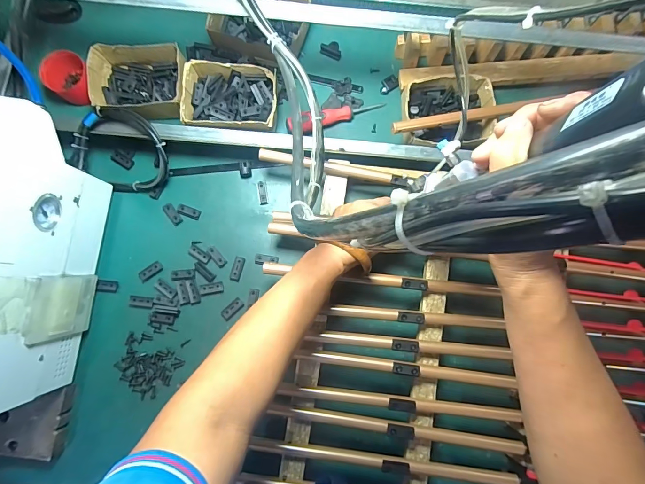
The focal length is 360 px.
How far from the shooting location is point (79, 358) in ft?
1.780

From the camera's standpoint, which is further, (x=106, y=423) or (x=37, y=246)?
(x=106, y=423)

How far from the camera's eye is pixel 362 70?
0.599 meters

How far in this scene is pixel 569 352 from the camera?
9.96 inches

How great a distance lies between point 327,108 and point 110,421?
1.921 ft

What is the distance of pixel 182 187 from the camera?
0.583m

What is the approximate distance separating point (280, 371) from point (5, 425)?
470 mm

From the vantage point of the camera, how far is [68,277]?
1.599 feet

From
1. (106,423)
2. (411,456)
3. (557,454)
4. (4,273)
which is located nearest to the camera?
(557,454)

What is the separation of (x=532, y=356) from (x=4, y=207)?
0.538 metres

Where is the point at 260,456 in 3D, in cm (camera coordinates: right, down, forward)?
(-9.0, 31.2, 52.3)

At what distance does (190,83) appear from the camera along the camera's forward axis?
0.552 m

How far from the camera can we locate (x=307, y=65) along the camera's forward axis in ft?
1.944

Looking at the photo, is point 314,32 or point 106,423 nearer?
point 106,423

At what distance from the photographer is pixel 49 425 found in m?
0.517

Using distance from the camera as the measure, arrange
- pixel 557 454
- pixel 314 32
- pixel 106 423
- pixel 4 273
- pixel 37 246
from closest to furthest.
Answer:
pixel 557 454, pixel 4 273, pixel 37 246, pixel 106 423, pixel 314 32

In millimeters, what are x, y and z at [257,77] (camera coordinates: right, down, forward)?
(-101, -255, 558)

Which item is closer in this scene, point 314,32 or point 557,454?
point 557,454

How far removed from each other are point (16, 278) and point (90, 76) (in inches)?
12.60

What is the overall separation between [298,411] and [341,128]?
1.405ft

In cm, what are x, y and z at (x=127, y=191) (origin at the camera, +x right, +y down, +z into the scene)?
(-31.4, -8.0, 58.4)

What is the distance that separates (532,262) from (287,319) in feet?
0.753

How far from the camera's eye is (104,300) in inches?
21.95
